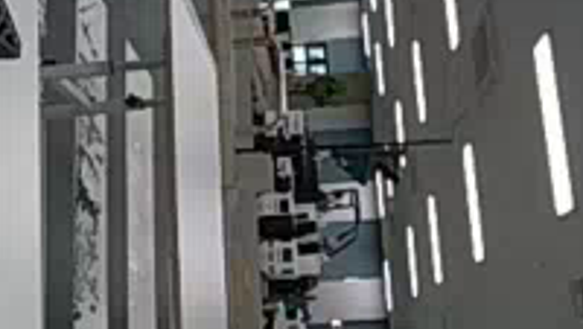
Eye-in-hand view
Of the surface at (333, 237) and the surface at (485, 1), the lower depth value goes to the surface at (485, 1).
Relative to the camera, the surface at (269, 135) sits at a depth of 777 cm.
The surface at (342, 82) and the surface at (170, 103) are 721 cm apart.
